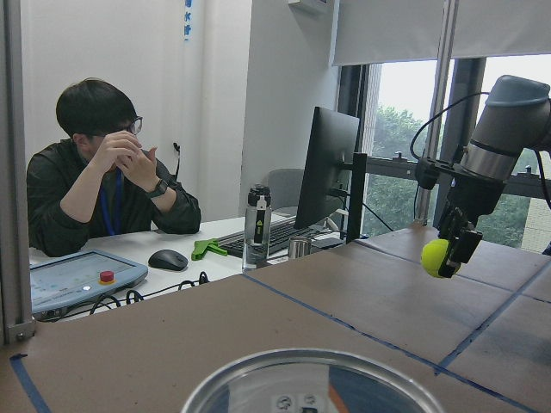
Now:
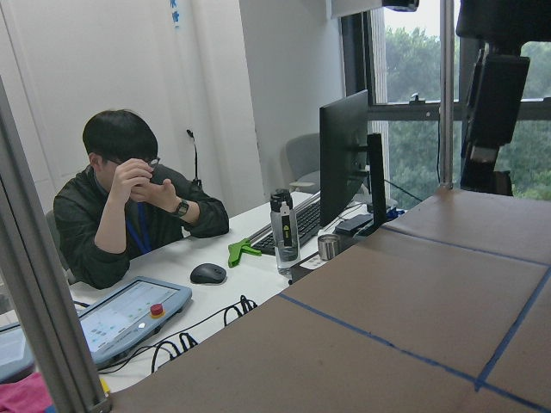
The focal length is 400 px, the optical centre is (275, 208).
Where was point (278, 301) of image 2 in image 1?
[239, 279]
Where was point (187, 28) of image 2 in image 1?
[195, 44]
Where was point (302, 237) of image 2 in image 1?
[272, 246]
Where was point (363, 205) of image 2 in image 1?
[336, 232]
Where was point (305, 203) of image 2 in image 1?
[279, 222]
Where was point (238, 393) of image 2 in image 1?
[180, 343]
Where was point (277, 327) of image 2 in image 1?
[234, 298]
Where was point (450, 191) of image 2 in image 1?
[423, 227]
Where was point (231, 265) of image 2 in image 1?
[194, 258]
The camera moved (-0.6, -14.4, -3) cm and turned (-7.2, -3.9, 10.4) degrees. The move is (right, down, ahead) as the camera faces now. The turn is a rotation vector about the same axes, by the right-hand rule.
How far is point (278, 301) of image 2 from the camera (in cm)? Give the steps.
In image 1: (239, 279)
Lens distortion: small
Without the rotation = (239, 279) rotated by (7.2, 3.9, -10.4) degrees = (275, 231)
Disparity in y = 231 - 301 = -70 px
Pixels from centre = 231 - 208 = 23 px
Depth = (focal length * move down - pixels from centre * move ahead) / disparity = (400 * (-14.4) - 23 * (-3)) / (-70) = (-5760 - (-69)) / (-70) = -5691 / (-70) = 81.3 cm
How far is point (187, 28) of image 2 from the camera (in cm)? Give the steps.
In image 1: (195, 44)
Lens distortion: small
Without the rotation = (195, 44) rotated by (7.2, 3.9, -10.4) degrees = (185, 1)
Disparity in y = 1 - 28 = -27 px
Pixels from centre = 1 - 208 = -207 px
Depth = (focal length * move down - pixels from centre * move ahead) / disparity = (400 * (-14.4) - (-207) * (-3)) / (-27) = (-5760 - 621) / (-27) = -6381 / (-27) = 236.3 cm
